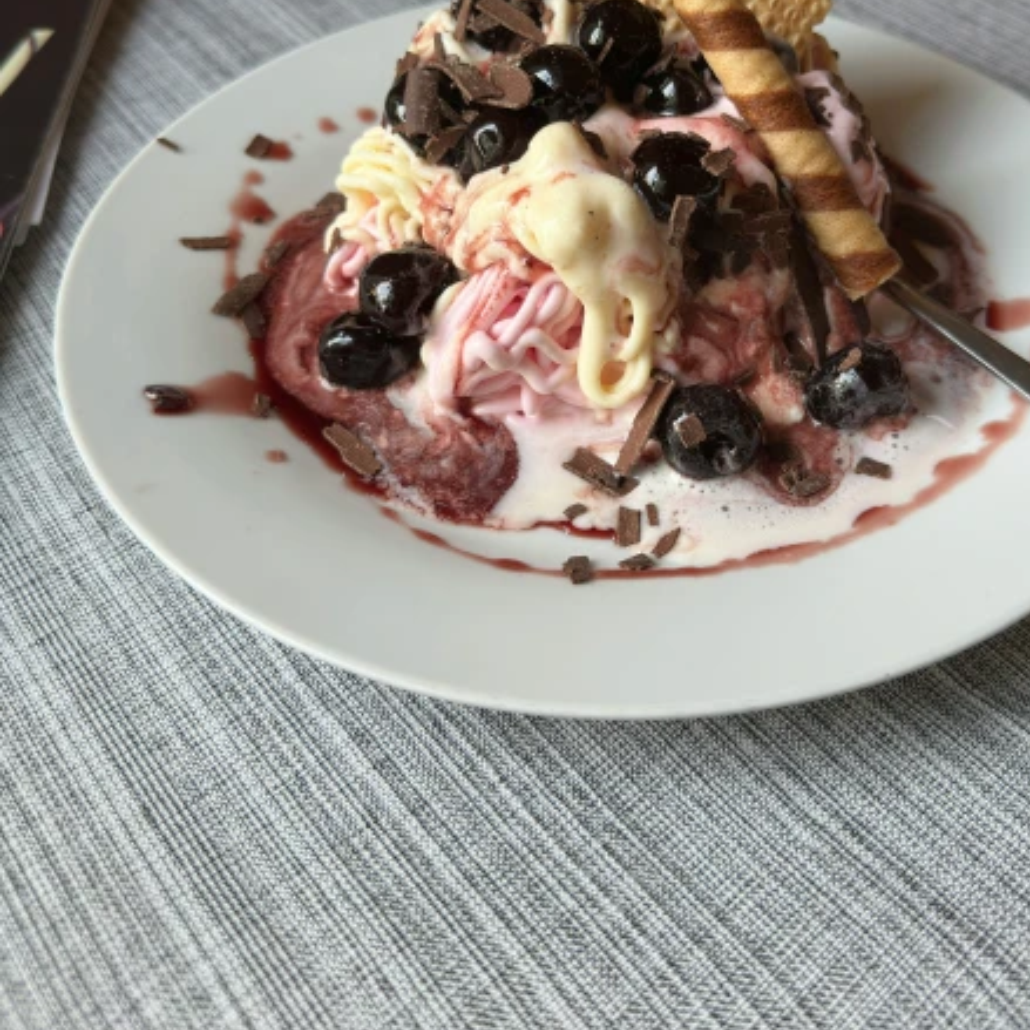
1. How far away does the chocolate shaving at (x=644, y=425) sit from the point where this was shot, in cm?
44.5 centimetres
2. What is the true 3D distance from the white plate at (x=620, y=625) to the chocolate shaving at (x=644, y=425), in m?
0.059 metres
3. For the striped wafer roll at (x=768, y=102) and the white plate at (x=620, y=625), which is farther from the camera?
The striped wafer roll
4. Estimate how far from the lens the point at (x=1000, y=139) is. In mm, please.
527 millimetres
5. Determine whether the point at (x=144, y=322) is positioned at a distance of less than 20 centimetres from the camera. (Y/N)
N
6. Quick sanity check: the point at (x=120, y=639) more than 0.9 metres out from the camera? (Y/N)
N
